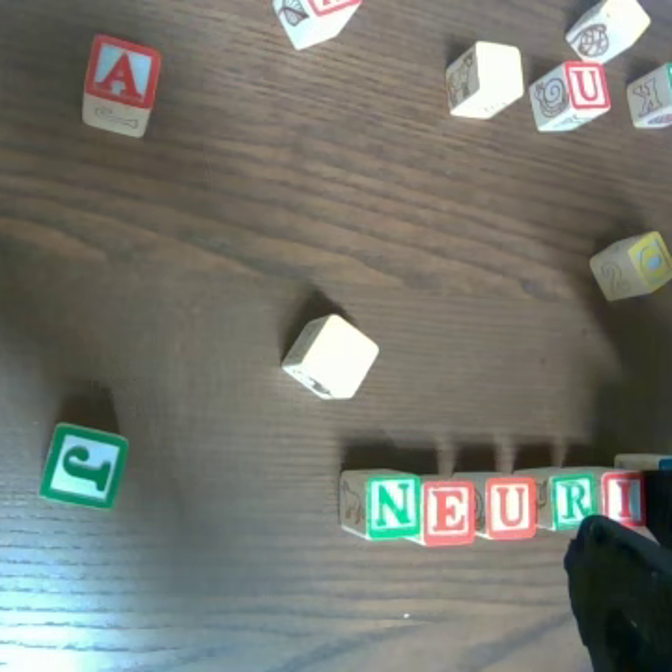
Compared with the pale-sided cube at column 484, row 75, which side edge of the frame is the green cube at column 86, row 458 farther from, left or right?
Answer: Right
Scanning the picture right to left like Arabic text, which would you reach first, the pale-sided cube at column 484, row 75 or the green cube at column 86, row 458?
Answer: The pale-sided cube
